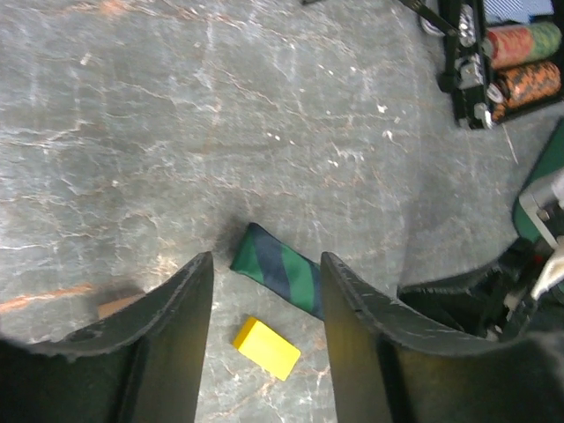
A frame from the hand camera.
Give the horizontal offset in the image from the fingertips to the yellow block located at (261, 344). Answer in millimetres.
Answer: Around 5mm left.
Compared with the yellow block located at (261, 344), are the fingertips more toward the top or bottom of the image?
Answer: The fingertips are nearer the top of the image than the yellow block located at (261, 344).
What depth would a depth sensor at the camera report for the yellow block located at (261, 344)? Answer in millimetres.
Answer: Estimated at 275mm.
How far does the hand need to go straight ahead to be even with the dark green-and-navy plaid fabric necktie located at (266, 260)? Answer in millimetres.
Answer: The dark green-and-navy plaid fabric necktie located at (266, 260): 59mm.
